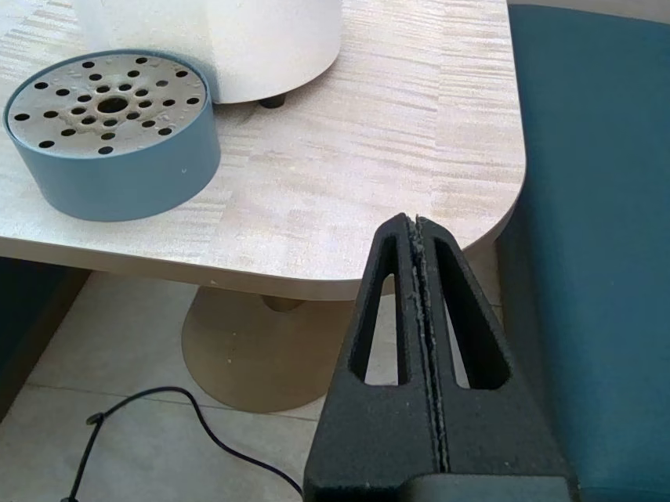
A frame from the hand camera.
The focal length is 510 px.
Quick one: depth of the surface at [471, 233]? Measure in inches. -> 12.5in
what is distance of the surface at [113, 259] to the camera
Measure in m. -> 0.308m
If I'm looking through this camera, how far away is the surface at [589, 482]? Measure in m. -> 0.522m
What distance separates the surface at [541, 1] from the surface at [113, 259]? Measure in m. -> 1.318m
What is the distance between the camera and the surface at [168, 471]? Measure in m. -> 0.920m
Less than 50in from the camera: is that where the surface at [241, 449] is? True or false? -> True
